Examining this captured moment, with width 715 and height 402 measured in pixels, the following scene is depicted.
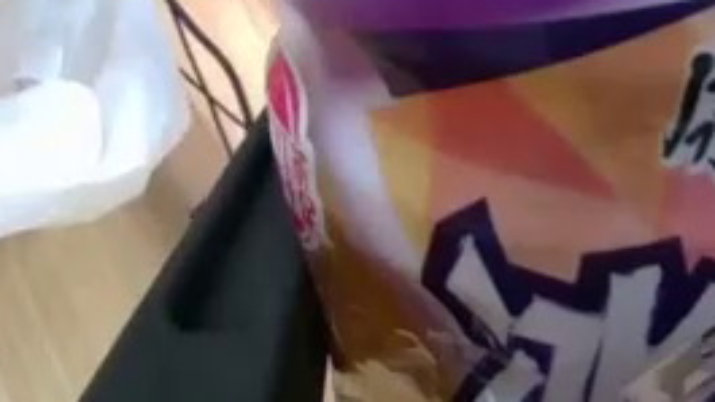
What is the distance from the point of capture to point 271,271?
3.53 inches

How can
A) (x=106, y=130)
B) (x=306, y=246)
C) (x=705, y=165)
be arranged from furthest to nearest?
(x=106, y=130) → (x=306, y=246) → (x=705, y=165)

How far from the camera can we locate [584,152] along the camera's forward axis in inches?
2.47

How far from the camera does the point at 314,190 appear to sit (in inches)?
3.08

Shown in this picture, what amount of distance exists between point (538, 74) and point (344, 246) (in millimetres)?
26

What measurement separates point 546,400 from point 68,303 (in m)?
0.31

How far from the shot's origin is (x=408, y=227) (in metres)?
0.07

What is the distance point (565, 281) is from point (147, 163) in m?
0.25

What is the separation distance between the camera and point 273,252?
92 millimetres

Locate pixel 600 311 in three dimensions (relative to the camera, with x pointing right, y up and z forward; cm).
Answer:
(1.9, -0.9, 7.0)

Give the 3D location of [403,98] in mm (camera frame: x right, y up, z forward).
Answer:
(4, 8, 66)

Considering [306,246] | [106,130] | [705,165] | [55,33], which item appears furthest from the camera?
[55,33]

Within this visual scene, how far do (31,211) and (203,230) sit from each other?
0.19 m

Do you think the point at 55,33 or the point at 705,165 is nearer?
the point at 705,165

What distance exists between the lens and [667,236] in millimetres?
66

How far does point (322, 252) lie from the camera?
83mm

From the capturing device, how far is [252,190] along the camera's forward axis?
0.10m

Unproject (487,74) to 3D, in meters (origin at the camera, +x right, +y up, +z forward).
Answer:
(0.009, 0.009, 0.061)

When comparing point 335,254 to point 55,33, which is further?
point 55,33

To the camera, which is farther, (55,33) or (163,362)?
(55,33)

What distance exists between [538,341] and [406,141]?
2.0cm

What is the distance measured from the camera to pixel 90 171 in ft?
0.93
